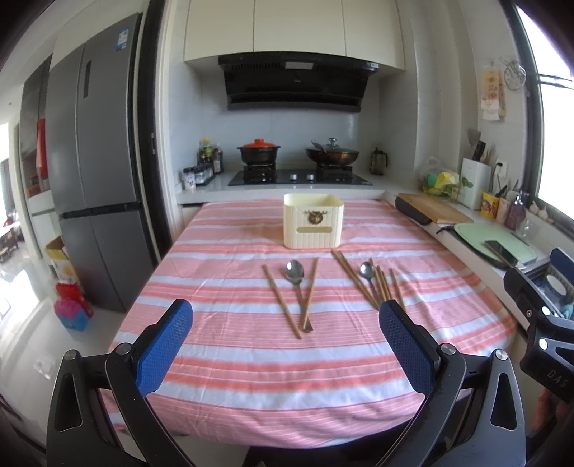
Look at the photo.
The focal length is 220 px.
> Depth difference? the surface at (225,143) vs. the surface at (366,338).
Options: 106.7 cm | 69.0 cm | 164.8 cm | 44.7 cm
106.7 cm
> What distance is the surface at (343,159) from the camera at?
Options: 176.2 cm | 72.5 cm | 113.0 cm
113.0 cm
> Taking depth into account, what's the distance between the surface at (343,159) and the surface at (362,125)?
Options: 51.9 cm | 79.4 cm
51.9 cm
> Determine the additional camera distance of the surface at (315,157) over the surface at (338,239).
Options: 27.6 cm | 56.2 cm
56.2 cm
> I'm wondering how far the surface at (366,338) is from the surface at (315,157).
Options: 743.7 cm | 104.2 cm | 386.3 cm | 200.7 cm
104.2 cm
